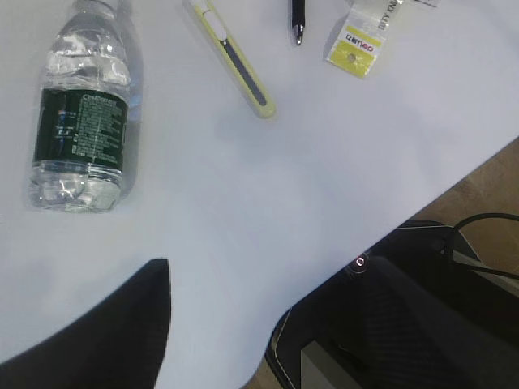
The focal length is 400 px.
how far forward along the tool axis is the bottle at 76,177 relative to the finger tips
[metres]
0.15 metres
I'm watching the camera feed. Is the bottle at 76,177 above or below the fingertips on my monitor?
Above
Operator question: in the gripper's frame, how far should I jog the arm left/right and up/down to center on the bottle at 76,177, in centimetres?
Left by 13 centimetres, down by 2 centimetres
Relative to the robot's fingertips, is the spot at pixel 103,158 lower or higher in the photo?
Higher
